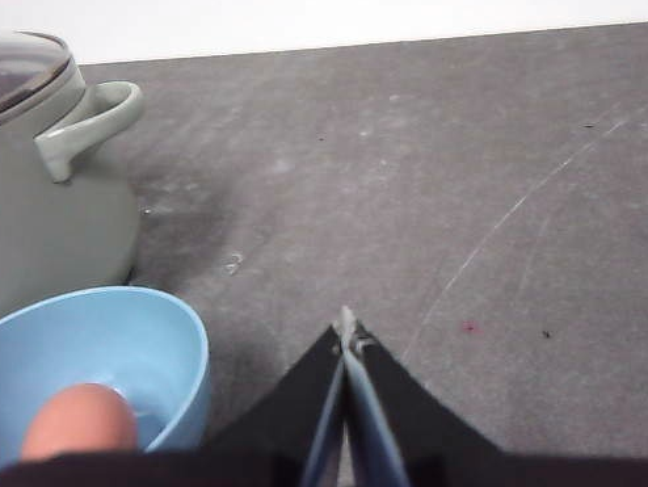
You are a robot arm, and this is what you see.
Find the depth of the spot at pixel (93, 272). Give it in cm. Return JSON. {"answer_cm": 32.0}
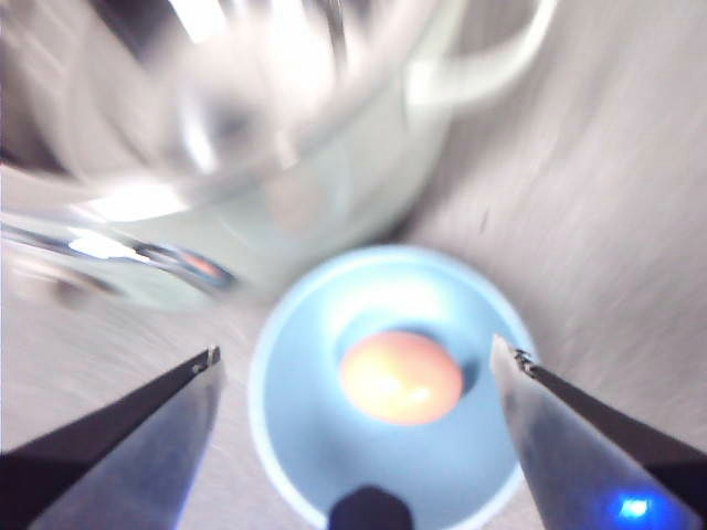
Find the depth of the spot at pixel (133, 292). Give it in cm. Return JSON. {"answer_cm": 20.1}
